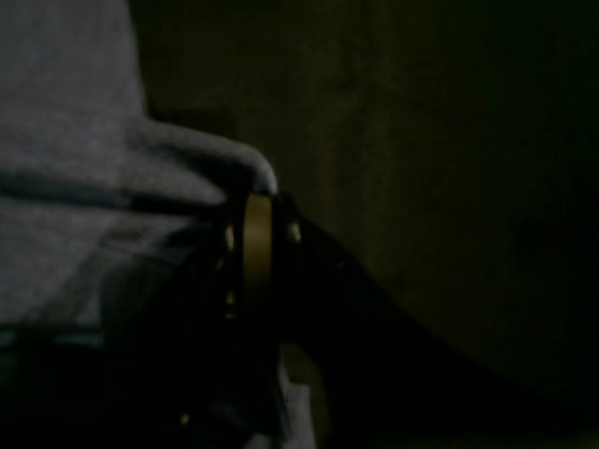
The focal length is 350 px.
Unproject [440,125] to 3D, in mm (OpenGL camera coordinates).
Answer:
(77, 55, -203)

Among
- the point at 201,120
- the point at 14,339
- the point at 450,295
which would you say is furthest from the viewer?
the point at 450,295

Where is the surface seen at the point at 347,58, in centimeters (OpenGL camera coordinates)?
(2.3, 8.3, -17.9)

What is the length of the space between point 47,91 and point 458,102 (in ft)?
0.671

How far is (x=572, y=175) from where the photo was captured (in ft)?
0.808

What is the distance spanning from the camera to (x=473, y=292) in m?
0.198

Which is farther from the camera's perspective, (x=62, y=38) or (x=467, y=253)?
(x=467, y=253)

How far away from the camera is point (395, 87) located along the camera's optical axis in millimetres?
192

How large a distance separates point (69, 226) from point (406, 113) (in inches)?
6.59

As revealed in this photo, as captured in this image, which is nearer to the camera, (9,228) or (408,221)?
(9,228)

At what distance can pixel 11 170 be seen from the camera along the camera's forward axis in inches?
3.77

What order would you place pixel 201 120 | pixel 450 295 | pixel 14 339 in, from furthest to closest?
pixel 450 295, pixel 201 120, pixel 14 339

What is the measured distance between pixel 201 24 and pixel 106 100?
0.172 feet

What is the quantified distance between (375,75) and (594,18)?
0.755ft

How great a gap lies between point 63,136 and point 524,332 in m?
0.245

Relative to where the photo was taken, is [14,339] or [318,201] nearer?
[14,339]

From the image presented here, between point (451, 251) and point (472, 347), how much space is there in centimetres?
5.2

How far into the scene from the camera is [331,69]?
0.569 feet

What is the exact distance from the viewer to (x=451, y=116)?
208 millimetres

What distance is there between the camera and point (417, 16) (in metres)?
0.206

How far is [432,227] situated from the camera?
0.628 feet

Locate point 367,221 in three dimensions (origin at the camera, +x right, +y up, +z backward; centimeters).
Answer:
(3.2, 0.1, -17.3)

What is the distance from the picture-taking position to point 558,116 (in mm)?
249
